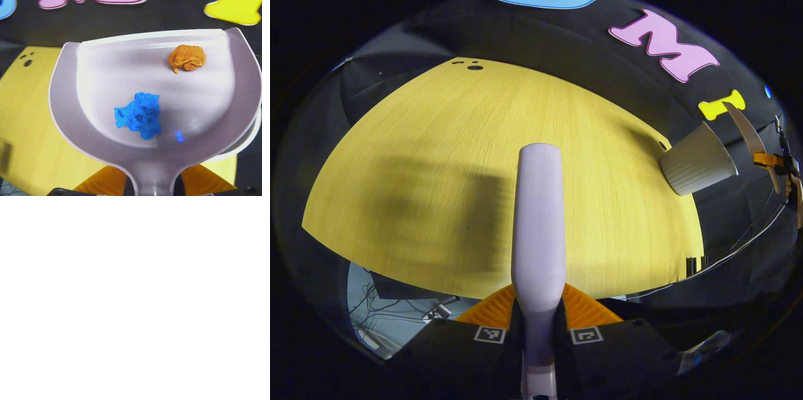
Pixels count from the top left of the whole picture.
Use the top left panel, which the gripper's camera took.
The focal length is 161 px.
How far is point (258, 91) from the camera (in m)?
0.117
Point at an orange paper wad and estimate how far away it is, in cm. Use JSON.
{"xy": [187, 57], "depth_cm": 15.4}
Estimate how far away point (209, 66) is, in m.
0.159
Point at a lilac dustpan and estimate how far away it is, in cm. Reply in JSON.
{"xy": [212, 102], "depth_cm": 14.9}
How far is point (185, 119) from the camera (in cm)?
14.8
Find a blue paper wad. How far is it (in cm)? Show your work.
Pixel: (138, 115)
Edges: (115, 117), (159, 115)
Apparent size = sqrt((159 - 115)^2 + (117 - 115)^2) = 44 px
Real size: about 4.4 cm
Depth = focal length * real size / apparent size = 161 * 4.4 / 44 = 16.1 cm
